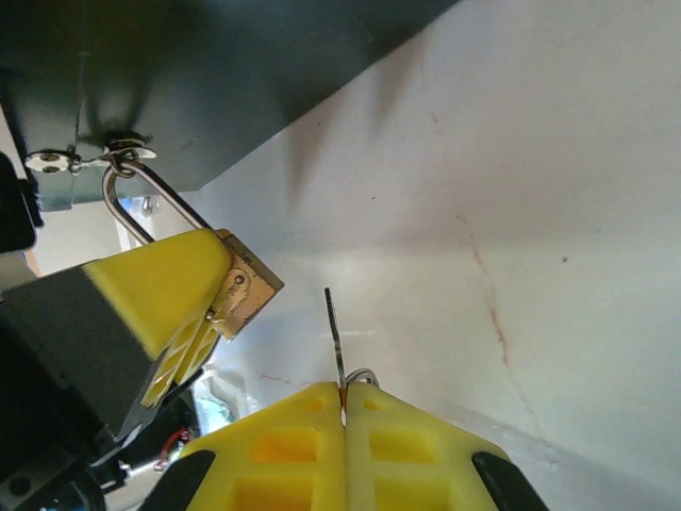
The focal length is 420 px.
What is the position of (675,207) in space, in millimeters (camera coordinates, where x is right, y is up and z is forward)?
(52, 8, 65)

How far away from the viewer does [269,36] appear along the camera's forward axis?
0.086 metres

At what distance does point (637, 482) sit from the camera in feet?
0.256

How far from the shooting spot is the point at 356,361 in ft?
0.498

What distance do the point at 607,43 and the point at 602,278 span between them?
4.0cm

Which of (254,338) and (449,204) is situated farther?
(254,338)

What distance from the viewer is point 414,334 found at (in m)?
0.122

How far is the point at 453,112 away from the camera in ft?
0.311

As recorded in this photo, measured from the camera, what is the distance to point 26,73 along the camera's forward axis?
81 millimetres

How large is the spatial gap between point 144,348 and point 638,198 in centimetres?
12.6

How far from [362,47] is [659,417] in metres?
0.098

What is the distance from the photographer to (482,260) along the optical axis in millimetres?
97

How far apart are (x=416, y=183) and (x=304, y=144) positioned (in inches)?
2.23

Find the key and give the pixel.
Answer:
(335, 335)

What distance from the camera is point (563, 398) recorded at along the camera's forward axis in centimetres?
8.7

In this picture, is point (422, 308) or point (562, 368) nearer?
point (562, 368)

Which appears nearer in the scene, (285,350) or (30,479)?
(30,479)

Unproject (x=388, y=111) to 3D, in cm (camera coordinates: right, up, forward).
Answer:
(1.4, 3.9, 11.2)
